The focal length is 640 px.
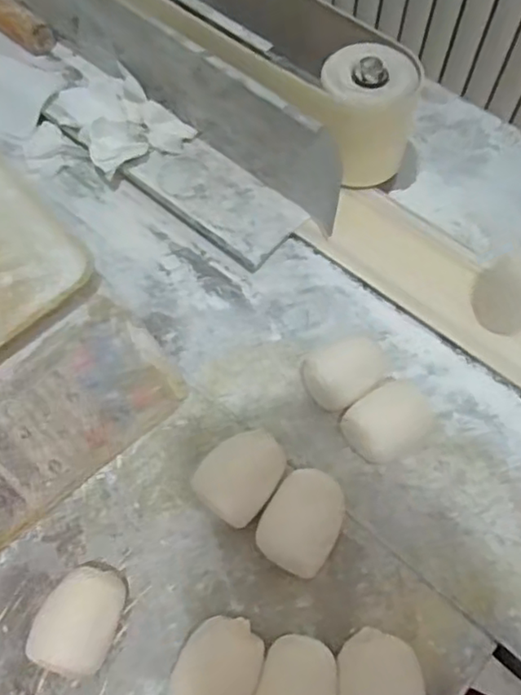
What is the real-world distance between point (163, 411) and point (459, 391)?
0.751 feet

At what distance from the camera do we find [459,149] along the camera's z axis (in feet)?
1.990

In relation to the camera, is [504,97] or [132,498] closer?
[132,498]

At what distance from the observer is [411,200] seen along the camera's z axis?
581 millimetres

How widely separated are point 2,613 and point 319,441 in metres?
0.248

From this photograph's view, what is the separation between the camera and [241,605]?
427mm

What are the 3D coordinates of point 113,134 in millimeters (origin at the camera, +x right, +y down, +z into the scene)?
(-131, -191, 572)

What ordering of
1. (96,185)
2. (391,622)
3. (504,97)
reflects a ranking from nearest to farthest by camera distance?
(391,622) < (96,185) < (504,97)

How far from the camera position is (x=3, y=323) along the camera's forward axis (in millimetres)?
413

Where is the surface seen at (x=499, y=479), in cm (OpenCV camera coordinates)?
(17.6, 9.7, 47.1)

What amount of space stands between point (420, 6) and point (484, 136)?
79.8cm

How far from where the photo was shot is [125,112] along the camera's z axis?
0.600 meters

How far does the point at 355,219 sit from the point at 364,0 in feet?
3.235

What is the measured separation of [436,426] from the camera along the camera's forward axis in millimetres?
482

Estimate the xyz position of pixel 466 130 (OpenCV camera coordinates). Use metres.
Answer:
(0.199, -0.209, 0.615)

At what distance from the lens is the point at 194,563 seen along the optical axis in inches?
17.38

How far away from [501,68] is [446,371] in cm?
96.7

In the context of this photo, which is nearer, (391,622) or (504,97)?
(391,622)

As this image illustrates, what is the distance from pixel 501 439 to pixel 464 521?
7.2 centimetres

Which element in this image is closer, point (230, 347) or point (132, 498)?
point (132, 498)

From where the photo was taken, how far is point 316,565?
0.423 m

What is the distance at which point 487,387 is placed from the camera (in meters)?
0.497

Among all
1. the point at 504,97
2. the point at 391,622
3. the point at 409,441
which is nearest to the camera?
the point at 391,622
